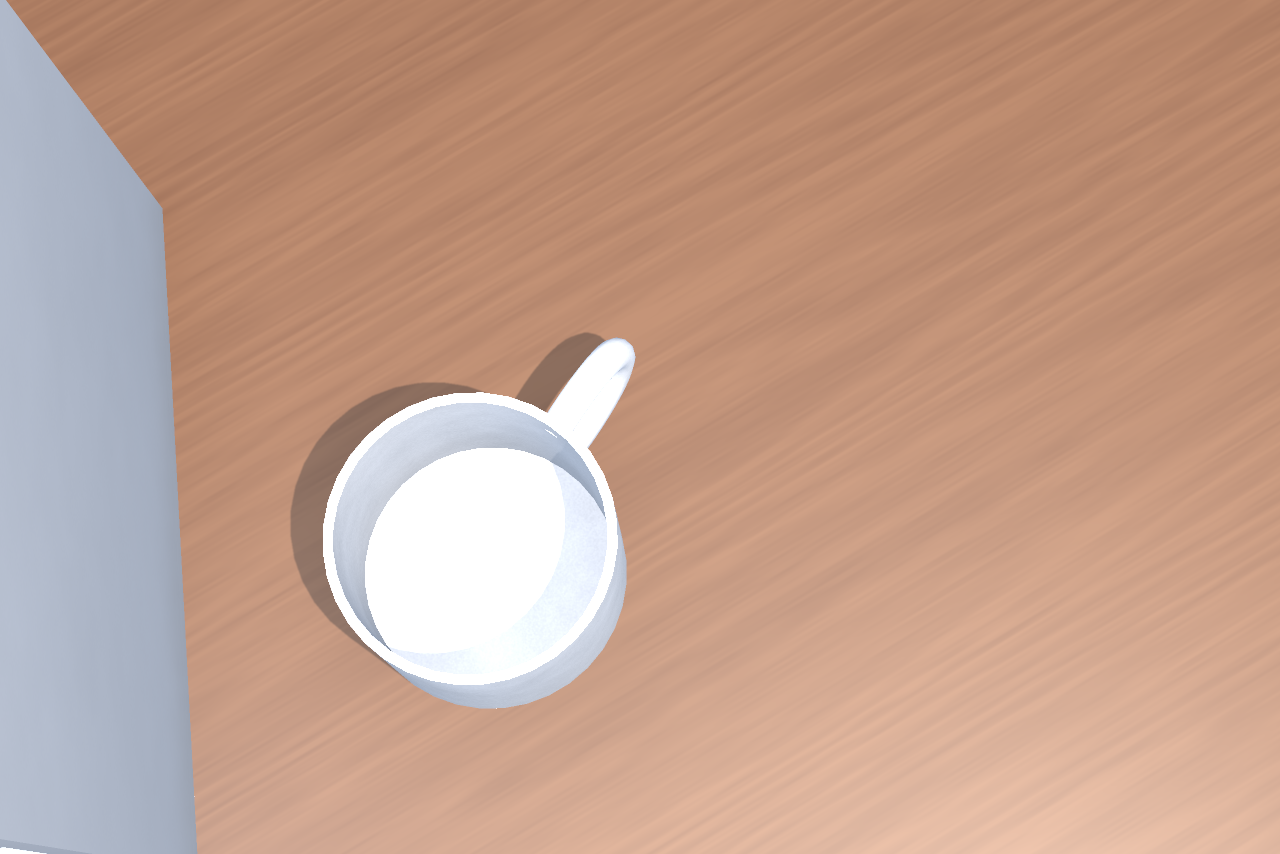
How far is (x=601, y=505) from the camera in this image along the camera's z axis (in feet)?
2.874

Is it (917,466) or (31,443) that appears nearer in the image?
(31,443)

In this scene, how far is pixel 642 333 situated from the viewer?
2.997ft

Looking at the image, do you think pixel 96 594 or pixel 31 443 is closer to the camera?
pixel 31 443

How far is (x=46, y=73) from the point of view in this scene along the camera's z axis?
765mm

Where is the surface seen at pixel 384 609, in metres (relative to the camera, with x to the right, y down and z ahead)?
(-0.082, 0.059, 0.895)

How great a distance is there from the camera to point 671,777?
0.886 metres

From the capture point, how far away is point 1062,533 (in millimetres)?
897

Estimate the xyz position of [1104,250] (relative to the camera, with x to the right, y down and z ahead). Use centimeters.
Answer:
(15.2, -5.8, 91.4)

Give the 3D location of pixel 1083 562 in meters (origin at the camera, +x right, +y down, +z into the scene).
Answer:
(0.143, 0.044, 0.895)

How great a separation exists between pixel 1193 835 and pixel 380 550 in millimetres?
274

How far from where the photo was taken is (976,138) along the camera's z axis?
92.2 cm

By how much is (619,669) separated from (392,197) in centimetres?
17.4

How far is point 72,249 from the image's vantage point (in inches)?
30.66

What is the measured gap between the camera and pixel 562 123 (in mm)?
928

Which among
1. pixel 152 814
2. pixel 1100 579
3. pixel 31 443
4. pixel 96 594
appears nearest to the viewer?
pixel 31 443

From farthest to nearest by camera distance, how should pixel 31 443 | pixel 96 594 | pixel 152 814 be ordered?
1. pixel 152 814
2. pixel 96 594
3. pixel 31 443

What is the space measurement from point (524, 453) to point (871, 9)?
0.190m

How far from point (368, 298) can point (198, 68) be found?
99 mm

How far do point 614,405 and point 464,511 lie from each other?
61 mm

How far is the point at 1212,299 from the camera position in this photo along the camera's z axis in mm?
910

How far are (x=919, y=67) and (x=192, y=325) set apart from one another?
256 millimetres

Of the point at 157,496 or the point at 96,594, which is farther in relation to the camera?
the point at 157,496
